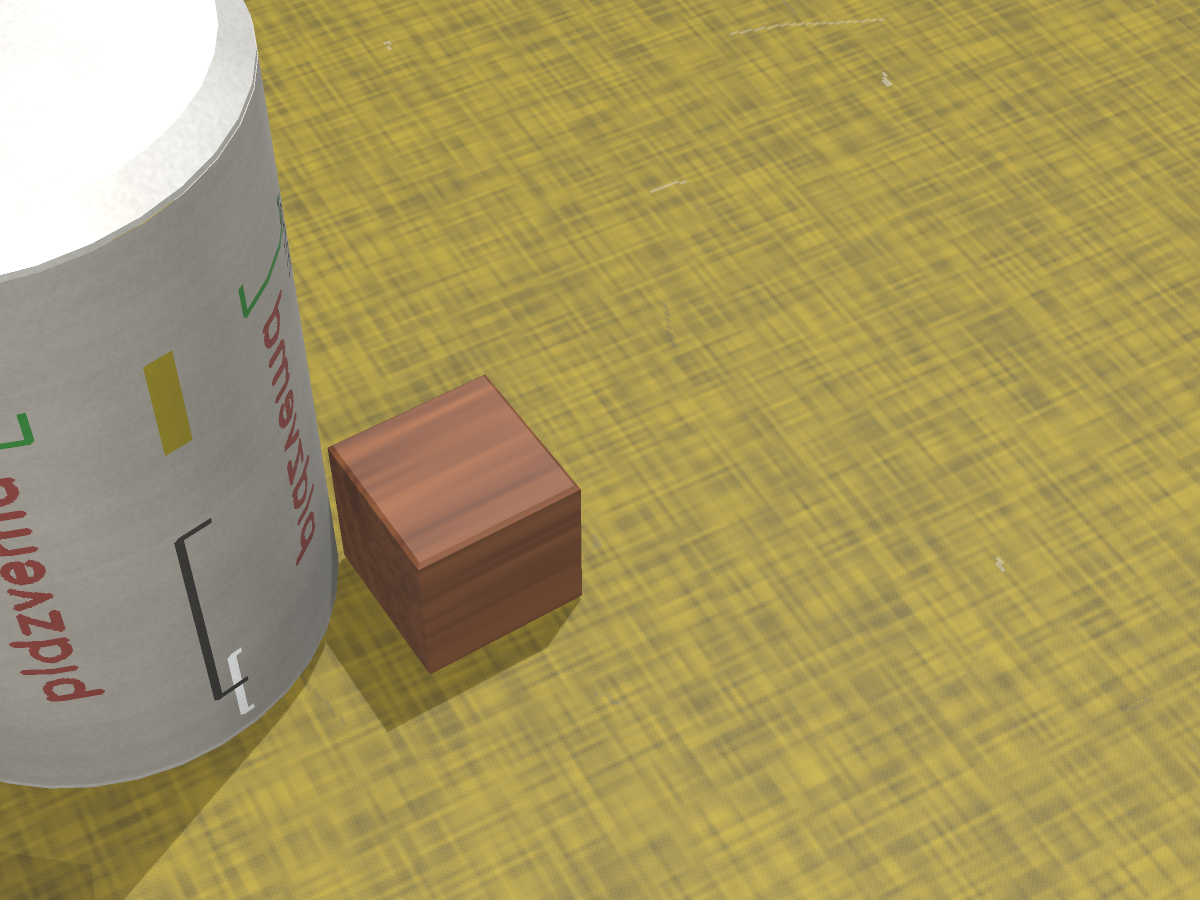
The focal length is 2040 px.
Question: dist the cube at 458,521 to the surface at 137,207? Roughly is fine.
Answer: roughly 9 centimetres

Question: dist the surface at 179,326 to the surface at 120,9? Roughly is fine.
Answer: roughly 4 centimetres

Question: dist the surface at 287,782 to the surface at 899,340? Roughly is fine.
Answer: roughly 13 centimetres

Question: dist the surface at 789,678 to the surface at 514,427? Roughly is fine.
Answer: roughly 6 centimetres

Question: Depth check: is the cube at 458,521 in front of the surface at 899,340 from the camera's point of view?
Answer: yes

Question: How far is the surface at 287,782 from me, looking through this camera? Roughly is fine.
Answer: roughly 30 centimetres

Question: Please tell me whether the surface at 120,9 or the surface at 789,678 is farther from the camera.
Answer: the surface at 789,678

